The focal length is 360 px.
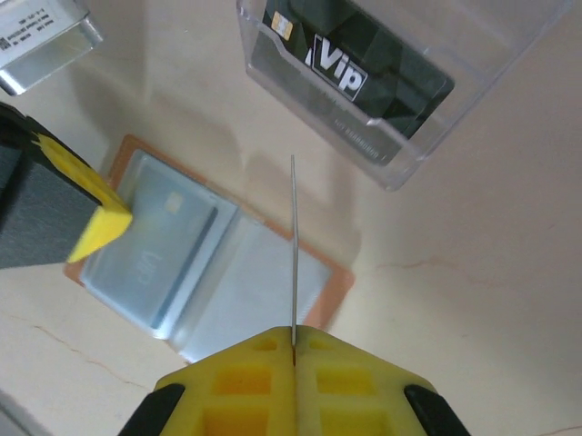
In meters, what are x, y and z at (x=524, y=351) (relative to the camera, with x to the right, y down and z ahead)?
(0.118, 0.067, 0.177)

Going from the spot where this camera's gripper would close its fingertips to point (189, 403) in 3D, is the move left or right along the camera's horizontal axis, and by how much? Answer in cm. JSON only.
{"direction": "left", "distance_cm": 1.8}

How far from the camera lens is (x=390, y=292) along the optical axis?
0.624 ft

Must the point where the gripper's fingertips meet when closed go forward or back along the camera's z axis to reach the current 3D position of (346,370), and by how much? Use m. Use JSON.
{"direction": "back", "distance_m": 0.024}

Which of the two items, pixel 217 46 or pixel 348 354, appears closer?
pixel 348 354

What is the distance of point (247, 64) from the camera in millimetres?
196

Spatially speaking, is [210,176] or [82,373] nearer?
[210,176]

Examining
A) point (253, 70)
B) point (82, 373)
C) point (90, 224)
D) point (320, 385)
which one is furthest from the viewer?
point (82, 373)

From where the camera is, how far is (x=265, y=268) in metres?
0.205

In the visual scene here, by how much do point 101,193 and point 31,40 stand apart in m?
0.075

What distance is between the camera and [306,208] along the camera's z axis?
19.7cm

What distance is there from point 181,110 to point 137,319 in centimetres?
13.0

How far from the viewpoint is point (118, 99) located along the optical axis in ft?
0.713

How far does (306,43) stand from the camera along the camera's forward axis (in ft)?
0.518

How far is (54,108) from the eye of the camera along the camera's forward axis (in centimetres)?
22.9

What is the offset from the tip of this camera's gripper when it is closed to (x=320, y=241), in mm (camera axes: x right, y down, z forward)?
(16, -21, 102)

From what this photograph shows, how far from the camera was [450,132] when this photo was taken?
174mm

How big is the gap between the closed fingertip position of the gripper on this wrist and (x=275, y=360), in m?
0.023

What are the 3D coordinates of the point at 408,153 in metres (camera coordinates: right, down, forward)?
(0.061, -0.033, 0.181)

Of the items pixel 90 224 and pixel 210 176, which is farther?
pixel 210 176

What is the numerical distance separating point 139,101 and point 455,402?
0.247 meters

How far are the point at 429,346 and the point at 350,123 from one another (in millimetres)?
124

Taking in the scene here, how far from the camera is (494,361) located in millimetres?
181

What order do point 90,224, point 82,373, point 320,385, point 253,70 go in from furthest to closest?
point 82,373 → point 253,70 → point 90,224 → point 320,385

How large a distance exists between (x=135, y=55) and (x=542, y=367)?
280mm

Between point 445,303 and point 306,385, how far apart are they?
14.4cm

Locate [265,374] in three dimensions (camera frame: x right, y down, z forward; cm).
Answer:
(-0.5, 3.1, 7.0)
